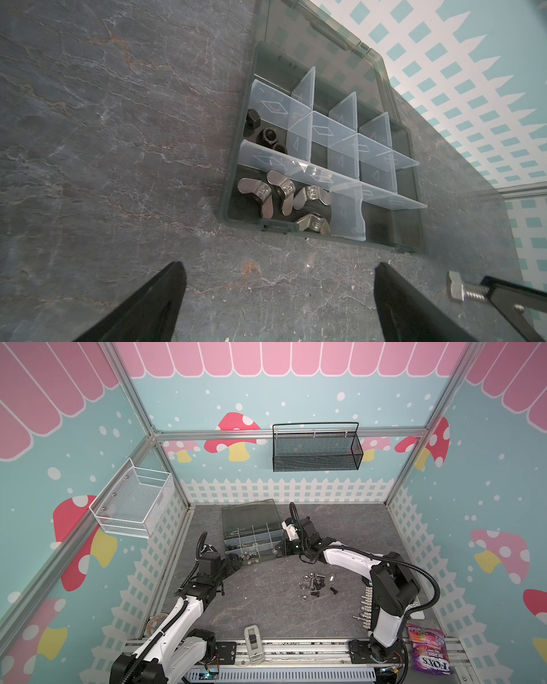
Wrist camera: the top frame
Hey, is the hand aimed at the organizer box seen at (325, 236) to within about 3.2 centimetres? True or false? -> False.
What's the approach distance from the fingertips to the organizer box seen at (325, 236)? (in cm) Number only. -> 8.1
